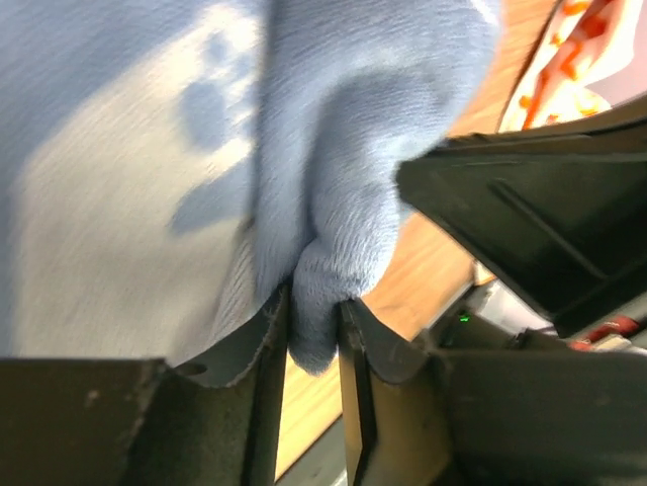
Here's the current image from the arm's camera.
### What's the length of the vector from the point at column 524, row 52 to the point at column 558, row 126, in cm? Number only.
18.3

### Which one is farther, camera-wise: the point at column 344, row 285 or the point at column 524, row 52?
point at column 524, row 52

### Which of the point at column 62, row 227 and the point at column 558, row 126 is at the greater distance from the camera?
point at column 558, row 126

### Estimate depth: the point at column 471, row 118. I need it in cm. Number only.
26.9

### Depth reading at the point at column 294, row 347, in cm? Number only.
13.8

